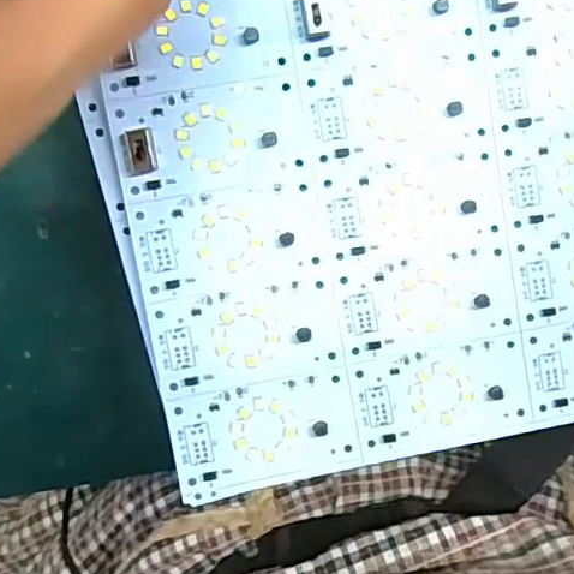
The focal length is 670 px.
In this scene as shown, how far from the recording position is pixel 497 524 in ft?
0.85

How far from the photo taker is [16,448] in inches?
11.67

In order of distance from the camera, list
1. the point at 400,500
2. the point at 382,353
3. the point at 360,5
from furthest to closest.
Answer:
the point at 400,500, the point at 382,353, the point at 360,5

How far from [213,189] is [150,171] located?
2.0cm

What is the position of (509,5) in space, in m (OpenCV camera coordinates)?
(0.070, -0.089, 0.202)

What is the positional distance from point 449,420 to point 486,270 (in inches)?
2.06

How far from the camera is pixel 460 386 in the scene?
8.94 inches

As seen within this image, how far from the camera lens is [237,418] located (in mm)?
227

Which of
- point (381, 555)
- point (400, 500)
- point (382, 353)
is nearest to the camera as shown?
point (382, 353)

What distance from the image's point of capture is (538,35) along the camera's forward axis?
205 millimetres

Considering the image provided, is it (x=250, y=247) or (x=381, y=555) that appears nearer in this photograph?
(x=250, y=247)

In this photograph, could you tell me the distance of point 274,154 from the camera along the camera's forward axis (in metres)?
0.21

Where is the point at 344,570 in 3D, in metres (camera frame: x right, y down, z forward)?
(0.022, 0.105, 0.258)

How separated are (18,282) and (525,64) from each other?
210 millimetres

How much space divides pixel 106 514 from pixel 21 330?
111mm

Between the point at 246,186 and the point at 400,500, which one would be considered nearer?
the point at 246,186

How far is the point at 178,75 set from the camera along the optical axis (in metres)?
0.21

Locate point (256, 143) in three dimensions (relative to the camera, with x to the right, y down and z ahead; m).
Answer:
(-0.010, -0.045, 0.211)

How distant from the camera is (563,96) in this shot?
0.685ft

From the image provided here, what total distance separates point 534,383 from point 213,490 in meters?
0.11

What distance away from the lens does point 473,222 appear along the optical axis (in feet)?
0.71

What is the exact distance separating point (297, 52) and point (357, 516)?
198 mm
